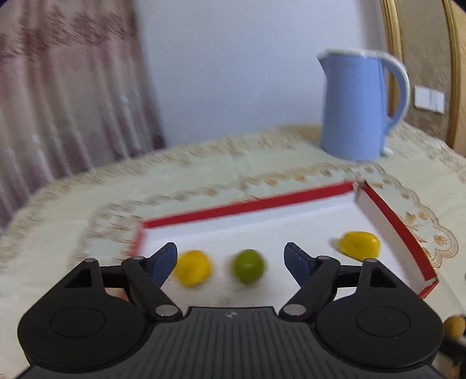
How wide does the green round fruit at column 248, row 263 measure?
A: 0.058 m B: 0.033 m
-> B
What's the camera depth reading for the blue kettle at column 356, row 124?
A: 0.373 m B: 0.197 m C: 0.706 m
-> A
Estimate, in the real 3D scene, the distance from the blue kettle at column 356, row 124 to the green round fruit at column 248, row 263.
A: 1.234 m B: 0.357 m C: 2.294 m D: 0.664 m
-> B
